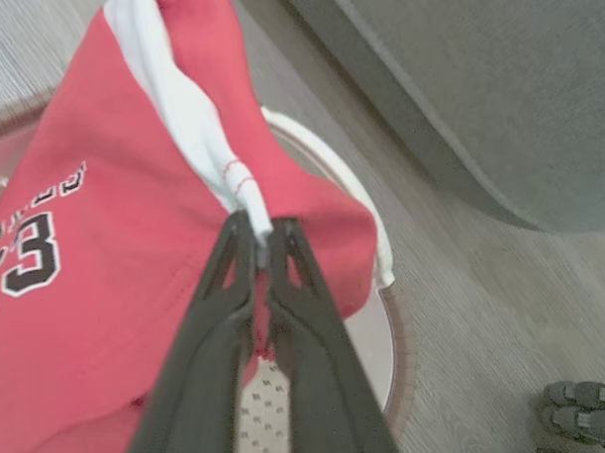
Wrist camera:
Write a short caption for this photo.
Gripper pinching a red and white jersey
Can you tell if the red garment at x=70, y=272 is closer to the camera than the surface at x=423, y=37? Answer yes or no.
Yes.
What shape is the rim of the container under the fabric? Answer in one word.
Round
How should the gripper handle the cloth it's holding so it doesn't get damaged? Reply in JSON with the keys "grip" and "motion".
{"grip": "firm enough to stop the fabric slipping, without twisting it", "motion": "lift slowly and avoid snagging it on nearby edges"}
